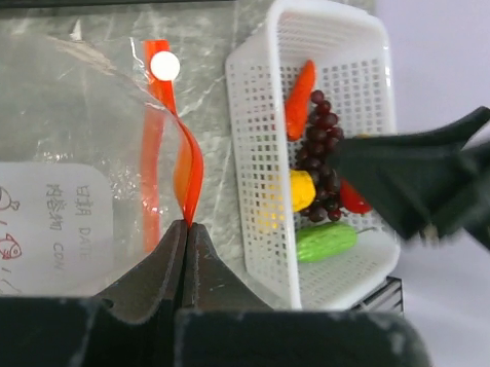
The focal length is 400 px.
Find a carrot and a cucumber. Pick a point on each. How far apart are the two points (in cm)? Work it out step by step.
Carrot: at (296, 108), depth: about 52.2 cm
Cucumber: at (328, 240), depth: about 55.0 cm
Gap across the image: about 18.2 cm
Depth gap = 55.0 - 52.2 = 2.8 cm
Total distance = sqrt(gap across the image^2 + depth gap^2) = sqrt(18.2^2 + 2.8^2) = 18.4 cm
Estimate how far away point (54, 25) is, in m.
0.346
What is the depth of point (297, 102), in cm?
52.9
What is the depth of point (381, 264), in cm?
56.1
